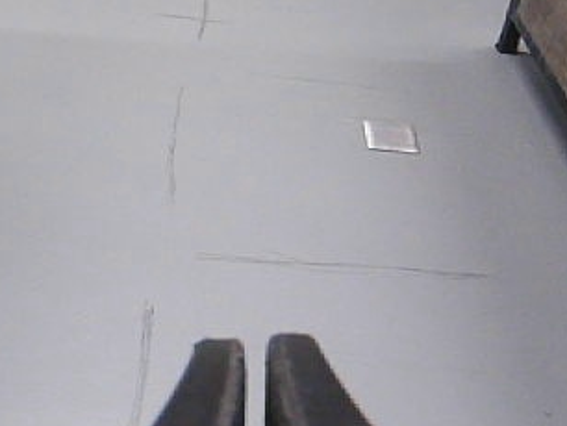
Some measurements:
closer: pixel (534, 69) or pixel (267, 213) - Pixel (267, 213).
Distance (pixel (401, 76), pixel (84, 360)) - 1.2 m.
excess range of pixel (534, 328) relative to pixel (89, 408) - 0.2 m.
nearer the camera, pixel (401, 76) or pixel (358, 149) - Pixel (358, 149).
pixel (267, 213) → pixel (534, 328) length - 0.5 m.
